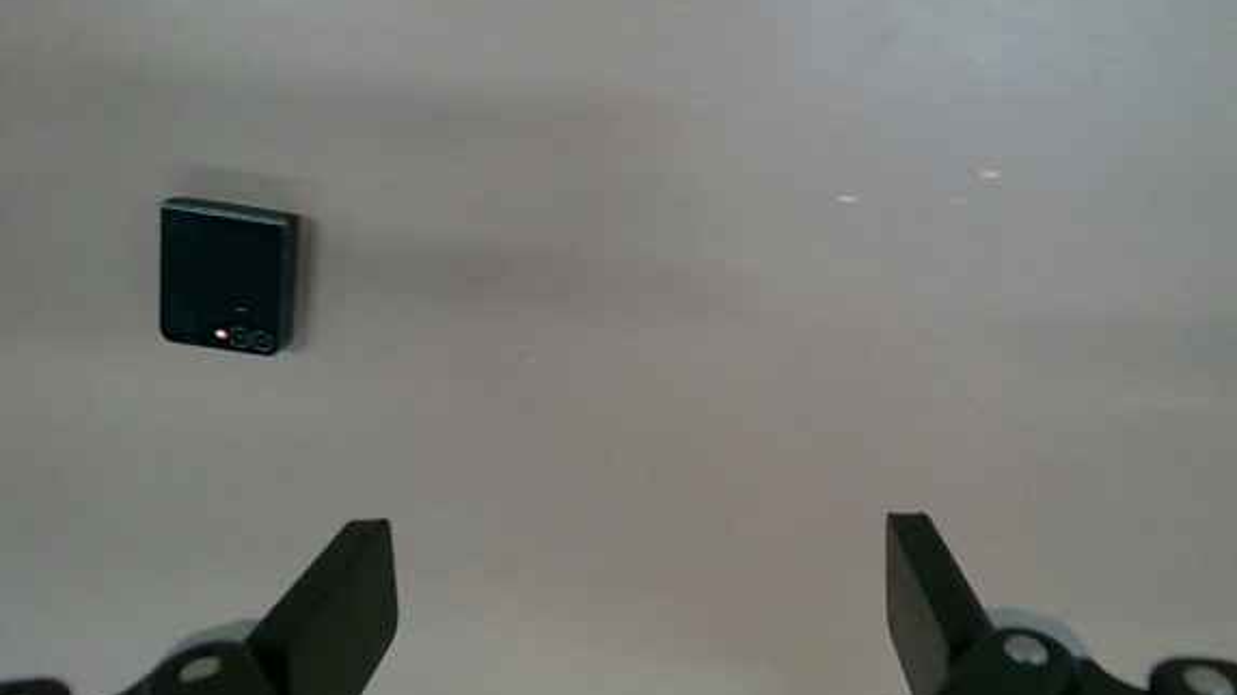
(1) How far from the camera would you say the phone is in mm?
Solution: Close to 465 mm.
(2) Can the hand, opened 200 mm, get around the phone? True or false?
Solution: True.
